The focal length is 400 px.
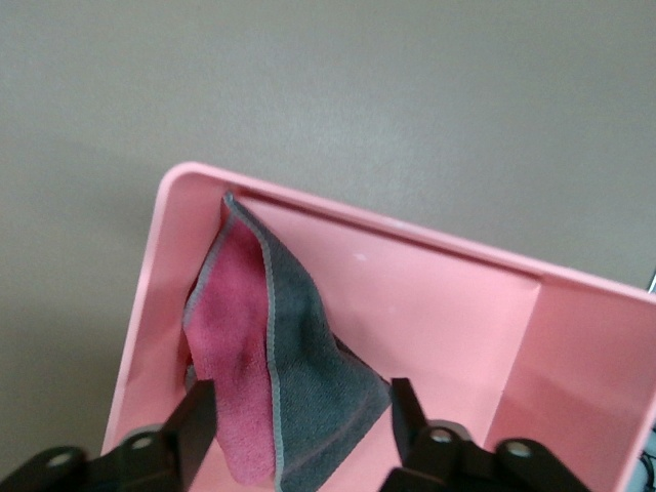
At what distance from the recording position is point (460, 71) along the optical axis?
0.835ft

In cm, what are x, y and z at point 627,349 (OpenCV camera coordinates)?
(15.0, 5.1, 19.8)

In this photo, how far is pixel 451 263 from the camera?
27.2cm

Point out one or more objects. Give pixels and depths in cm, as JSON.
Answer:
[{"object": "cloth", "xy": [278, 350], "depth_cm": 23.1}, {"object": "bin", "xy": [155, 267], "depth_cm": 17.0}]

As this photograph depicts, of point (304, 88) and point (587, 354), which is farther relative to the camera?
point (304, 88)

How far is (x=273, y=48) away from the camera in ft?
0.814

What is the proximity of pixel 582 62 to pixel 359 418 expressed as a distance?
272mm

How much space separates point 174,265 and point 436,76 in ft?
0.646

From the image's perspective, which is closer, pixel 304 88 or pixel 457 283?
pixel 304 88

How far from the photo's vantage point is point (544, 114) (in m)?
0.260

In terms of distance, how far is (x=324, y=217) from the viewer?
0.869ft

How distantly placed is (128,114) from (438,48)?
0.202 metres

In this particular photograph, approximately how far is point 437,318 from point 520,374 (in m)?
0.070

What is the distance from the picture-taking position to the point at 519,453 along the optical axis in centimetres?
9.9

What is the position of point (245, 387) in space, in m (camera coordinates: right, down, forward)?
(-0.049, 0.081, 0.227)

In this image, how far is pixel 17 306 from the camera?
10.48 inches

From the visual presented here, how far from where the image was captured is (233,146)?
10.08 inches

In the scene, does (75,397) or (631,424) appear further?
(75,397)
